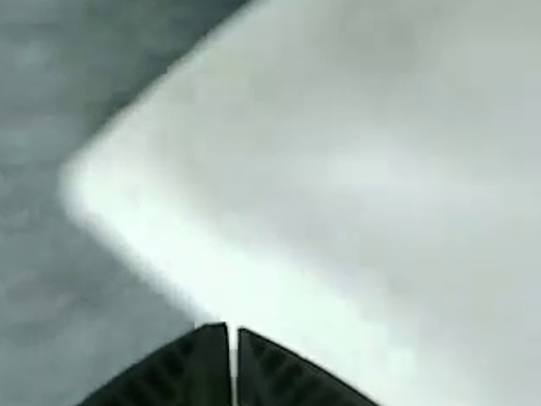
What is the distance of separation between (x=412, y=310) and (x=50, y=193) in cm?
8.8

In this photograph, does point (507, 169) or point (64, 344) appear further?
point (64, 344)

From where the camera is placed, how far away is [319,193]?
0.563 feet

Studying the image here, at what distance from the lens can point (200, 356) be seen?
0.399 feet

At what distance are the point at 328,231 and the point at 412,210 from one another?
0.019 m

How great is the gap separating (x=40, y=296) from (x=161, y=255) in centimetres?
3.2

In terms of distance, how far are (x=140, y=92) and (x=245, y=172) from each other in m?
0.030

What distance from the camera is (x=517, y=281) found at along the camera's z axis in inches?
6.58

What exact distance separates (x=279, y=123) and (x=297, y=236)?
26 millimetres

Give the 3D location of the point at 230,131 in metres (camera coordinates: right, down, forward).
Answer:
(-0.009, -0.016, 0.173)

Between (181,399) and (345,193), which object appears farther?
(345,193)

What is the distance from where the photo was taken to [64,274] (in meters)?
0.185

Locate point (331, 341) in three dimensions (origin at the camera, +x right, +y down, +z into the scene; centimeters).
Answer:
(1.4, 3.2, 17.7)

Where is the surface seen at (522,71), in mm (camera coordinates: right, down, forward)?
(52, -27, 159)

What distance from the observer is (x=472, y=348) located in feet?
0.563

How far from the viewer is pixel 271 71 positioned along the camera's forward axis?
16.9cm

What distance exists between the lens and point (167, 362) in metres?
0.121

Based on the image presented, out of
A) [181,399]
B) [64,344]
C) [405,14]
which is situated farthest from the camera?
[64,344]

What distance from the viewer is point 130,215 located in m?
0.180

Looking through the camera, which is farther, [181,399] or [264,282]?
[264,282]

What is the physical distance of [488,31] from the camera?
15.9 cm

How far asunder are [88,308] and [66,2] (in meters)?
0.071

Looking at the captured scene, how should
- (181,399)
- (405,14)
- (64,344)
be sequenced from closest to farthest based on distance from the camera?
(181,399), (405,14), (64,344)
